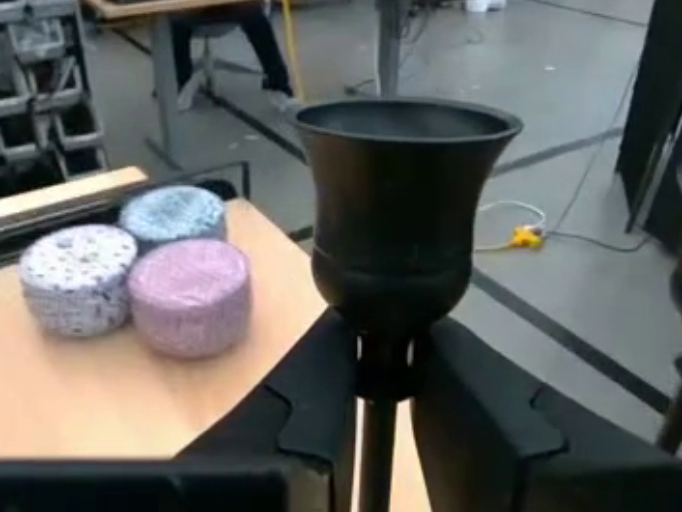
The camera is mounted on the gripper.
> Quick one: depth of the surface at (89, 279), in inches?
12.4 in
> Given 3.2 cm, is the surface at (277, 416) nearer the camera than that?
no
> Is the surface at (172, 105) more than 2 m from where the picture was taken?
yes
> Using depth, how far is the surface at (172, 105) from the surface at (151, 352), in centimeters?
246.9 cm
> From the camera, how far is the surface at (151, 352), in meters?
0.326 m
